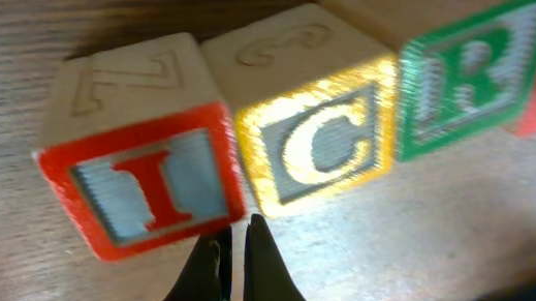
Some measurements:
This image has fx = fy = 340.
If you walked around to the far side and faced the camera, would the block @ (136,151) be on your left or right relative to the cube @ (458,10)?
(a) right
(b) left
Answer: a
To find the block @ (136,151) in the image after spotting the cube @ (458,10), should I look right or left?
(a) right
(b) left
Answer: b
